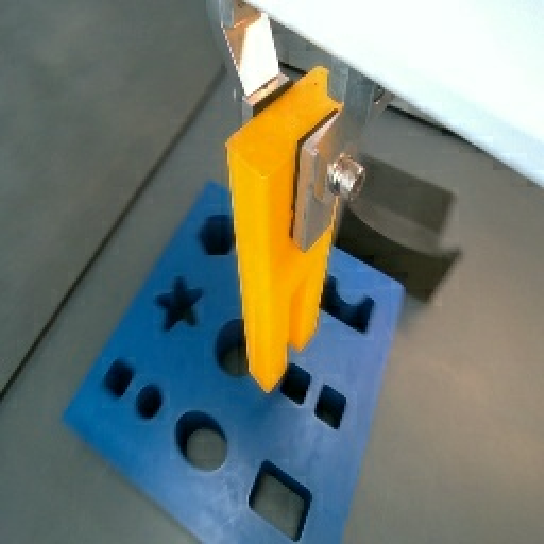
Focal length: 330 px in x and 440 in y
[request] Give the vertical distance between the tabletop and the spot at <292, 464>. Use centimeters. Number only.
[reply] 4.9
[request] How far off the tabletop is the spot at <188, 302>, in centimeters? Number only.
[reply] 3.1
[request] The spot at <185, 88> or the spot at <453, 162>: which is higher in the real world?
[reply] spot at <185, 88>
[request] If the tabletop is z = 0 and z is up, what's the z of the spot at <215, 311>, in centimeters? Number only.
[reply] 4.8
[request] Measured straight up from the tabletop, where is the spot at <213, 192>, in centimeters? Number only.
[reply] 4.8
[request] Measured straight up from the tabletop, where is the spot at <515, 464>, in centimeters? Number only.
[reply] 0.0
